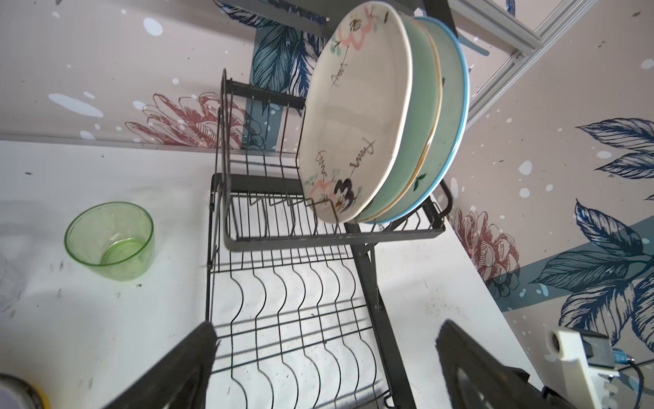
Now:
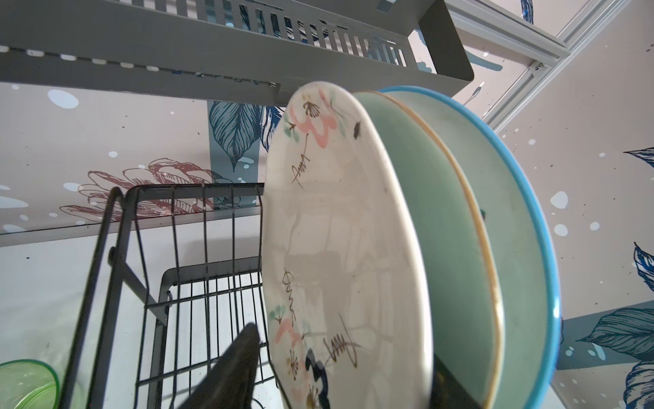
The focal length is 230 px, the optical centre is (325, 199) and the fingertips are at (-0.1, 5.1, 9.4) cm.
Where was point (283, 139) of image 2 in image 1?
[328, 56]
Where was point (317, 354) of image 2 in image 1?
[344, 176]
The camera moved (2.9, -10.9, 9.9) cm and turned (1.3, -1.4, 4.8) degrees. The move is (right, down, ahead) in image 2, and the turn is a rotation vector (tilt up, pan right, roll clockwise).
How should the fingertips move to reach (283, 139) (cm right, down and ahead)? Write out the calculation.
In image 1: (328, 56)
Lens distortion: small, but non-square pixels can throw off triangulation
Depth ≈ 17.5 cm
Right of the camera ≈ -3.2 cm
Down from the camera ≈ -4.3 cm
From the fingertips = (right, down, depth) - fingertips = (-3.2, -4.3, 17.5) - (-0.1, 5.1, 9.4) = (-3.1, -9.4, 8.1) cm
If I closed now, would that point be between the fingertips? no
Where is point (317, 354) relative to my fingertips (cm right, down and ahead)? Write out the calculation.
In image 1: (344, 176)
Lens distortion: small
Corrected for the turn = (344, 176) rotated by (-1.3, 1.4, -4.8) degrees = (348, 179)
Shift in y = 179 - 354 = -175 px
Pixels from centre = 179 - 199 = -20 px
Depth = (focal length × move down - pixels from centre × move ahead) / shift = (230 × (-10.9) - (-20) × 9.9) / (-175) = (-2507 - (-198)) / (-175) = -2309 / (-175) = 13.2 cm
Right of the camera ≈ -0.4 cm
Down from the camera ≈ 8.3 cm
From the fingertips = (right, down, depth) - fingertips = (-0.4, 8.3, 13.2) - (-0.1, 5.1, 9.4) = (-0.3, 3.2, 3.8) cm
If I closed now, would that point be between the fingertips? no
